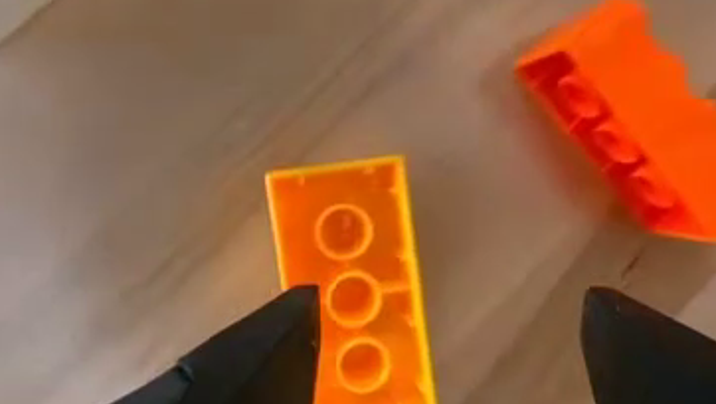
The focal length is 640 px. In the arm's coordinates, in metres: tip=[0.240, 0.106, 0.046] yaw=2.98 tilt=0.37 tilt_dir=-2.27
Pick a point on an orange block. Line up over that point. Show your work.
Orange block: at (341, 212)
Where the gripper would land: (416, 285)
Gap right in the image: about -0.017 m
Gap up in the image: about 0.017 m
Image right, in the arm's axes = (cos(yaw), sin(yaw)) = (cos(2.98), sin(2.98)) = (-0.987, 0.161)
Image up, in the arm's axes = (-sin(yaw), cos(yaw)) = (-0.161, -0.987)
Move = gap right * image right + gap up * image up = -0.017 * (-0.987, 0.161) + 0.017 * (-0.161, -0.987) = (0.014, -0.020) m
New position = tip + move = (0.240, 0.106) + (0.014, -0.020) = (0.254, 0.086) m
Length of the move = sqrt(0.014^2 + (-0.020)^2) = 0.024 m
Lined up before moving (within 0.02 m)? 0.024 >= 0.02, so no
